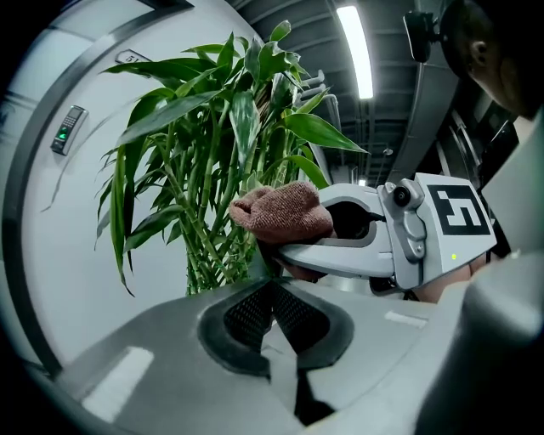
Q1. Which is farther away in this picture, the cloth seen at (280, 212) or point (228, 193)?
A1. point (228, 193)

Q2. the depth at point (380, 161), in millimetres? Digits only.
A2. 2577

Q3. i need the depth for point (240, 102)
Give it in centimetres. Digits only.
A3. 15.4

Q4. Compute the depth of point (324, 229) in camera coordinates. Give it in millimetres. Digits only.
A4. 99

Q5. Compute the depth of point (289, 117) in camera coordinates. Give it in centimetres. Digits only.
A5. 27.2

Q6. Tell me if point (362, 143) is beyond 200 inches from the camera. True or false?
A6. False

